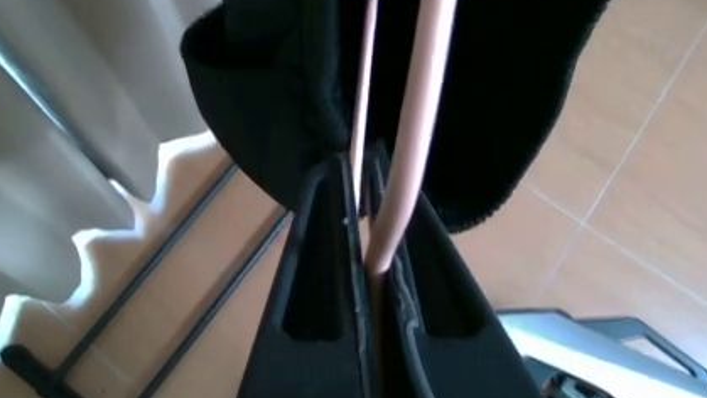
Who's closer to the camera, pixel [135, 189] or pixel [601, 159]?

pixel [135, 189]

Which has the larger distance to the camera, pixel [525, 253] or pixel [27, 5]?

pixel [525, 253]

Compare the depth of pixel [102, 112] and pixel [152, 144]. Which is farther?

pixel [152, 144]

need distance pixel [601, 159] to pixel [102, 112]
(Unit: metres)

approx. 1.019m

Where along the depth axis is pixel [193, 196], counting from the camera? (Unit: metres)

approx. 1.162m

